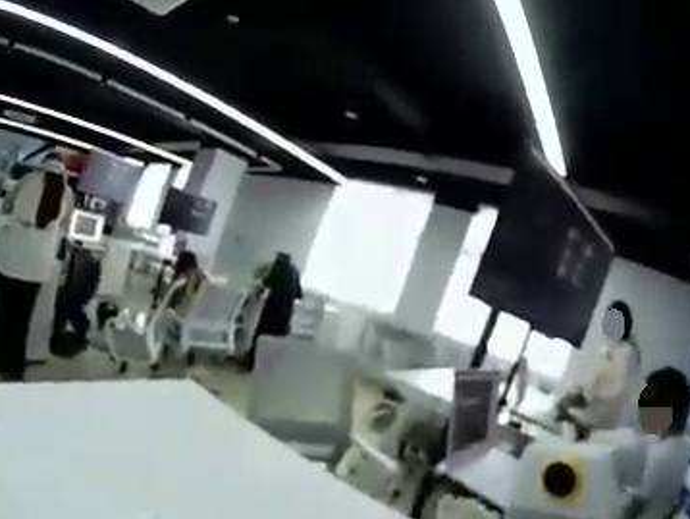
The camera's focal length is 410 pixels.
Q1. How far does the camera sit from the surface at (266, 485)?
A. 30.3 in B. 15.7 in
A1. A

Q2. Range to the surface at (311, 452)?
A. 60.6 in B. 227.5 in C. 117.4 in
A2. A

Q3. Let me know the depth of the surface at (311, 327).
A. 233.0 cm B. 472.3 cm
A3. B

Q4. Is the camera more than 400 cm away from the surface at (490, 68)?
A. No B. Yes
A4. A

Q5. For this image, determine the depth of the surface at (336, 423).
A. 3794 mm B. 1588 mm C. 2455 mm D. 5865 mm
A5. B

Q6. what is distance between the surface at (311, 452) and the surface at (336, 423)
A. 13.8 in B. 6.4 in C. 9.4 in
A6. B

